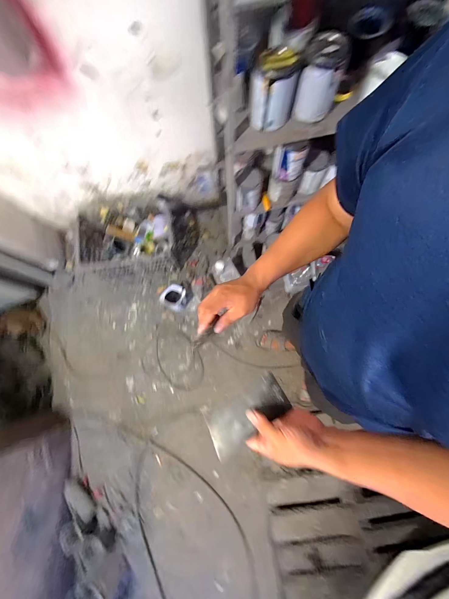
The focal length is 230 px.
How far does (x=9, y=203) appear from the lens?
1.090 meters

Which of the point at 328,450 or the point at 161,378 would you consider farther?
the point at 161,378

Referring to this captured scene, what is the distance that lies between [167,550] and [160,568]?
112 mm

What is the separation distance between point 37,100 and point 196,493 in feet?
5.680

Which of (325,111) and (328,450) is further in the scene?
(325,111)

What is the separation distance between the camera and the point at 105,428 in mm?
1221

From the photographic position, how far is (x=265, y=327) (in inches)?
54.10

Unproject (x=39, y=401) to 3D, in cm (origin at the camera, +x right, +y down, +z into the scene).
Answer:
(-103.8, 56.9, 127.3)

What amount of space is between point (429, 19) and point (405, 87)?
3.017 feet

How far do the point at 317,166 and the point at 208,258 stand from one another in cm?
92.1

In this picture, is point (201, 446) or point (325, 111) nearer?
point (325, 111)

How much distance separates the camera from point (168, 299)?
1.258 meters

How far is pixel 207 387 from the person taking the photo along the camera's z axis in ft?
4.371

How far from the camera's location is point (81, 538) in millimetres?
1065

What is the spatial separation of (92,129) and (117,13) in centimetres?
39.5

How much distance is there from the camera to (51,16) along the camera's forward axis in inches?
22.92

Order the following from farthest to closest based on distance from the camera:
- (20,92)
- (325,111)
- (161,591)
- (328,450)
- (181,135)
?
(161,591), (181,135), (20,92), (325,111), (328,450)

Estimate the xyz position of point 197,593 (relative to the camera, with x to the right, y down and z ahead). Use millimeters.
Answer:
(-127, 1404, 1085)

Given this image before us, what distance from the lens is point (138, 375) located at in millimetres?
1288

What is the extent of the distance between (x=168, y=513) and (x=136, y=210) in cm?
158.4

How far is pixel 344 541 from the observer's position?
1105 mm

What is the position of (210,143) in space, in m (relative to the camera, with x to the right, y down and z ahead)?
(-0.065, -0.719, 1.049)

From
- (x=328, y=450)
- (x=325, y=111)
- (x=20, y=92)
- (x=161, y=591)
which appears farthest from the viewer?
(x=161, y=591)
